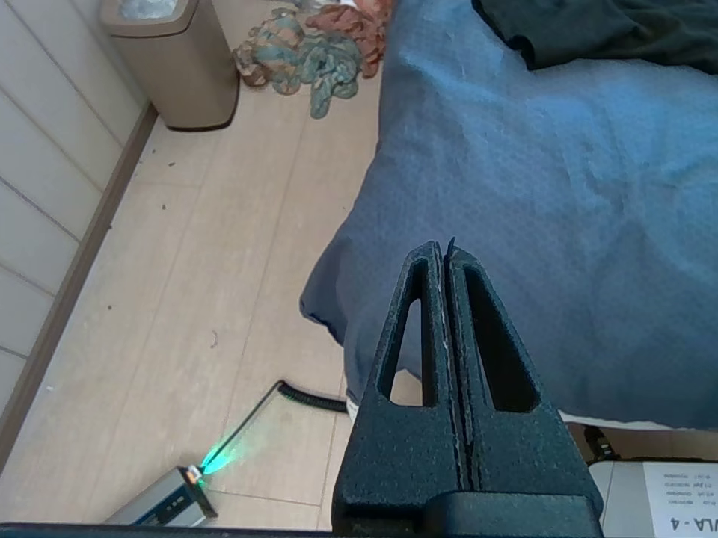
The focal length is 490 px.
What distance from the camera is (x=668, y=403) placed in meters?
0.422

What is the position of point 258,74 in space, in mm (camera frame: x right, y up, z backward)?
(-260, 510, -1299)

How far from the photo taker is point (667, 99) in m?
0.389

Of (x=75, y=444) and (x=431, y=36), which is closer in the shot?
(x=431, y=36)

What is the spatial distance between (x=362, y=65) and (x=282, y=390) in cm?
86.8

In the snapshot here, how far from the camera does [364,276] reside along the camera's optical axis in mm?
389

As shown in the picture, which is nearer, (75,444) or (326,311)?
(326,311)

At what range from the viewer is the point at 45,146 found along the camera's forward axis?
3.021 feet

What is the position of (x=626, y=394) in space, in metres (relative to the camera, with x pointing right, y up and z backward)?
(0.247, -0.116, -0.426)

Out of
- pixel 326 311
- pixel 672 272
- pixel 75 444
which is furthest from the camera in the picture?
pixel 75 444

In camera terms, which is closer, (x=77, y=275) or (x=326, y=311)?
(x=326, y=311)

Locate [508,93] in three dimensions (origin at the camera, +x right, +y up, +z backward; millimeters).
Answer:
(128, 151, -409)

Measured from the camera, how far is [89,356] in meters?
1.052

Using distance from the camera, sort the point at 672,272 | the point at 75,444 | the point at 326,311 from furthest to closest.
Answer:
the point at 75,444 → the point at 326,311 → the point at 672,272

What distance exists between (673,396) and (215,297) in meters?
0.904

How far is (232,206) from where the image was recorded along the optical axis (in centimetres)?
118.0

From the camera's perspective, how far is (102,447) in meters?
0.976

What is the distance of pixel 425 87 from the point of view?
16.51 inches

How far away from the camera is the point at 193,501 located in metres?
0.875

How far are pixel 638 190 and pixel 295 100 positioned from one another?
1094 mm

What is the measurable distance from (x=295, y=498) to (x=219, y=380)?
28.3 centimetres

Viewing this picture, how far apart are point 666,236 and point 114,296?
3.543ft

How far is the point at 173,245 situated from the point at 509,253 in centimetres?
94.3
